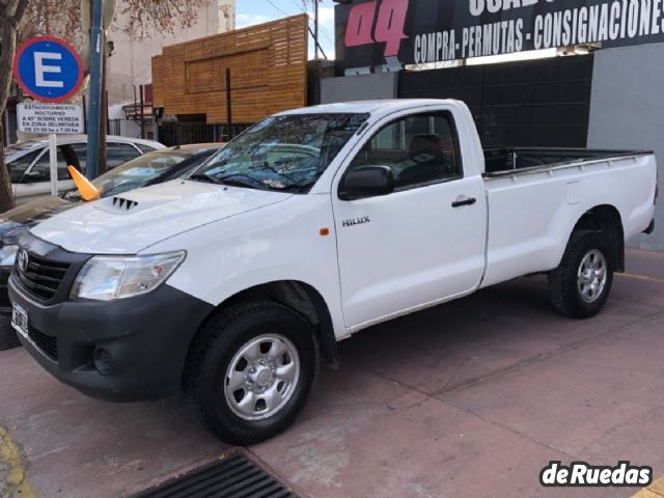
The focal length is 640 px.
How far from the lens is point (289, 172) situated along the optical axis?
406 cm

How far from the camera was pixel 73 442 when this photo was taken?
3746 mm

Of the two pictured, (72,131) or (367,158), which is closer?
(367,158)

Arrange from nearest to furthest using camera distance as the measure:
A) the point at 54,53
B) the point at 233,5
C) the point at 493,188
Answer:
1. the point at 493,188
2. the point at 54,53
3. the point at 233,5

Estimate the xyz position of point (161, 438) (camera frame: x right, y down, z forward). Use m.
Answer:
(-1.00, 1.11, 3.77)

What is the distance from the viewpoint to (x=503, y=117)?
10320mm

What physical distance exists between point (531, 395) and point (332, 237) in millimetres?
1673

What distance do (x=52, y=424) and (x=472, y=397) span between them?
8.65ft

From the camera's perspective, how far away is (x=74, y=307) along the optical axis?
320 cm

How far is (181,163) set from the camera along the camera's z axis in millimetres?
6641

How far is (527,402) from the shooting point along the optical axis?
4055 mm

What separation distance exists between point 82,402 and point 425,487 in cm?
239

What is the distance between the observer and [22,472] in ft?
11.3

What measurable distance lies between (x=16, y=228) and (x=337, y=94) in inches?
332

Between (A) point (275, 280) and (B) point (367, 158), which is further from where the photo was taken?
(B) point (367, 158)

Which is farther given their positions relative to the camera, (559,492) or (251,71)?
(251,71)

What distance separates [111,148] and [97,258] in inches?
275

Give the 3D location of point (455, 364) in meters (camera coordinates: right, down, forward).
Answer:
(0.91, 0.85, 4.73)

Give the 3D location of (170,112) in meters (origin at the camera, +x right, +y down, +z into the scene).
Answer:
(-4.94, -4.18, 19.73)

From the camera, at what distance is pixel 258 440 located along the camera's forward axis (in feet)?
11.8

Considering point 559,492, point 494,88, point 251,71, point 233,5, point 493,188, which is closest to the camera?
point 559,492

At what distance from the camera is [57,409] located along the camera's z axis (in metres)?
4.18

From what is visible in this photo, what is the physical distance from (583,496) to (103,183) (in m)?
5.64
